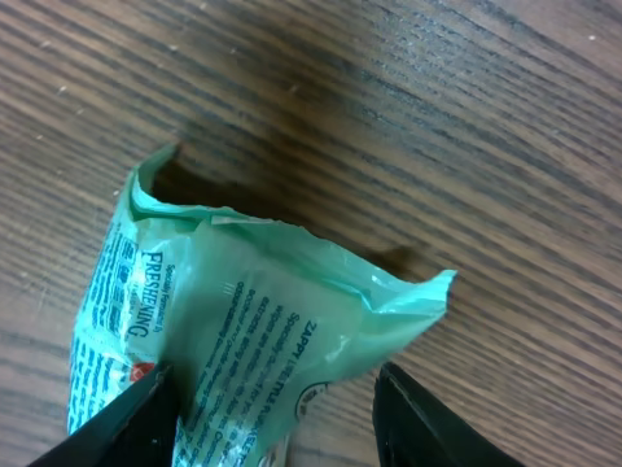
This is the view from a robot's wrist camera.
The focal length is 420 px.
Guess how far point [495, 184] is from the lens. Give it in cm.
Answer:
10.1 centimeters
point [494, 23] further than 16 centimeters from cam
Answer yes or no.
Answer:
no
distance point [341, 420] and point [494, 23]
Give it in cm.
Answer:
10.7 centimeters
